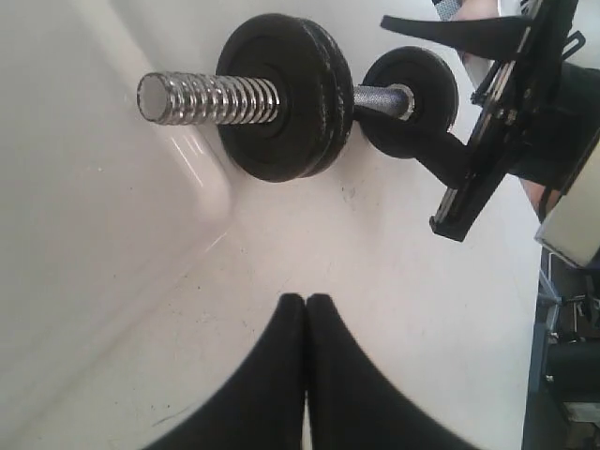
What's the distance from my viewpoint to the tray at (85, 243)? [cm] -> about 21.6 cm
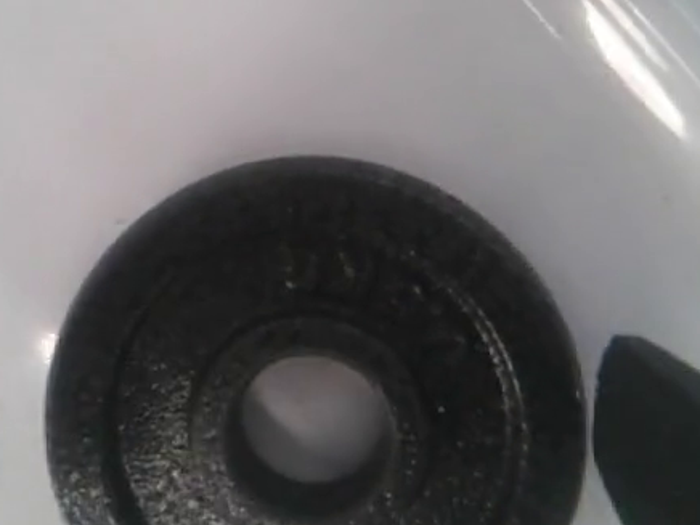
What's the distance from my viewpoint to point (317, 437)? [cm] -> about 15.1 cm
